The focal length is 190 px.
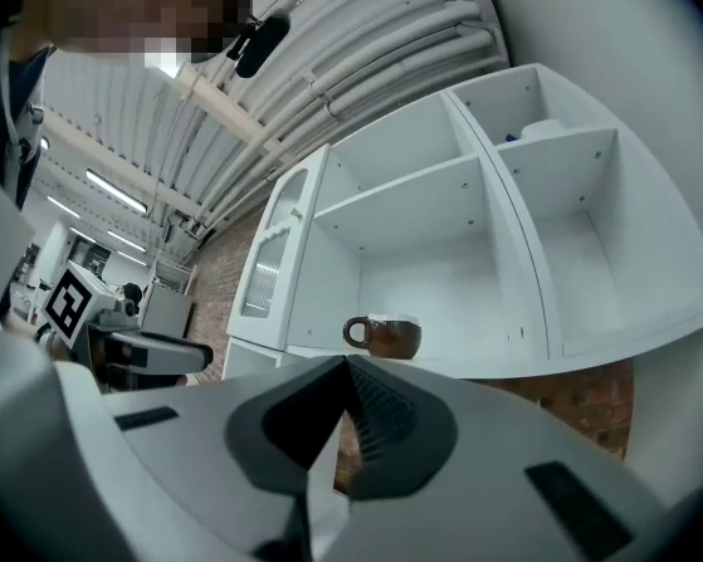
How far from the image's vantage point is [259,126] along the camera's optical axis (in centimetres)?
125.6

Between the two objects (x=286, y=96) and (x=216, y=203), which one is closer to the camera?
(x=286, y=96)

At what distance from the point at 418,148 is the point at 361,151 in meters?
0.193

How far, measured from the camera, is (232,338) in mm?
509

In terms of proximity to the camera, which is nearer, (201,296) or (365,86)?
(365,86)

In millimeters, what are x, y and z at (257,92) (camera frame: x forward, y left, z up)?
(1073, 820, 1608)

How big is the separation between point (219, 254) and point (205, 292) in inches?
19.55

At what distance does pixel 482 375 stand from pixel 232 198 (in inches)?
92.48

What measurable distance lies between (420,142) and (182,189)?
3398 mm

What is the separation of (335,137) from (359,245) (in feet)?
3.458

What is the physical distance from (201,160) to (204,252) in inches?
64.22

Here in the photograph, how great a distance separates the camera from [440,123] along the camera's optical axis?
0.430m

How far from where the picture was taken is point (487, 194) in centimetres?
27.5

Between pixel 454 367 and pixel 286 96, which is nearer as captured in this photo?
pixel 454 367

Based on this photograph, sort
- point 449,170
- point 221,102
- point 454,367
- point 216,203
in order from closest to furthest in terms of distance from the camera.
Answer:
1. point 454,367
2. point 449,170
3. point 221,102
4. point 216,203

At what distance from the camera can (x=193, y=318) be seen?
1.915 meters

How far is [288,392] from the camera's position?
0.216ft

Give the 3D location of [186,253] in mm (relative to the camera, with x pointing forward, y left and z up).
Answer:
(3083, 3322, 485)

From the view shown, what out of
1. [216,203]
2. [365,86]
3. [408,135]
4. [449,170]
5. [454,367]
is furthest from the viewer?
[216,203]

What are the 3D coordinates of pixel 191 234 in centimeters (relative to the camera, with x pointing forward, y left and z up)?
(254.1, 266.5, 71.8)

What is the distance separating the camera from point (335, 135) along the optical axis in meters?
1.073

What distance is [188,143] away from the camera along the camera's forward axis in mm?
1456

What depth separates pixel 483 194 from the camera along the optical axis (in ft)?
1.006
